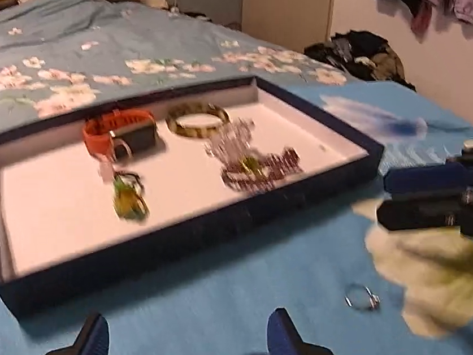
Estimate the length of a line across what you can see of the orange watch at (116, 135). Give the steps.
True size ≈ 6.3 cm
Edges: (84, 142), (156, 127)
Size in pixels = √((156 − 84)² + (142 − 127)²) = 74 px
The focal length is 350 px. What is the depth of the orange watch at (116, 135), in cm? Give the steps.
Depth = focal length × true size ÷ size in pixels = 350 × 6.3 ÷ 74 = 29.8 cm
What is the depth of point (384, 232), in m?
0.222
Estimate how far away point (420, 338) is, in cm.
15.8
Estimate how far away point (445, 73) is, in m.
1.174
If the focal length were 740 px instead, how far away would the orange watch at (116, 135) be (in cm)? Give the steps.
Depth = focal length × true size ÷ size in pixels = 740 × 6.3 ÷ 74 = 63.0 cm
